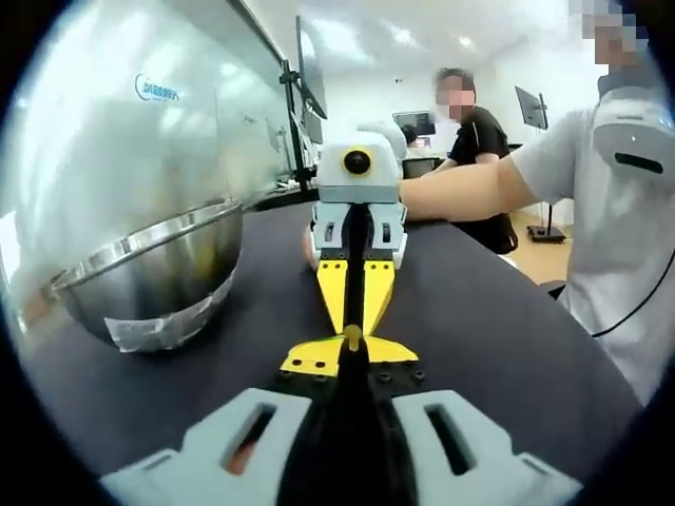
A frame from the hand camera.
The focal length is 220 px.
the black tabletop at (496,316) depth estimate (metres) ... 0.129
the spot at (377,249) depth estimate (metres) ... 0.178
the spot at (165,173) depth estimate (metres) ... 0.541
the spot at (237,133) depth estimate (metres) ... 1.075
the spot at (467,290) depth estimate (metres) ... 0.168
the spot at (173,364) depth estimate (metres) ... 0.119
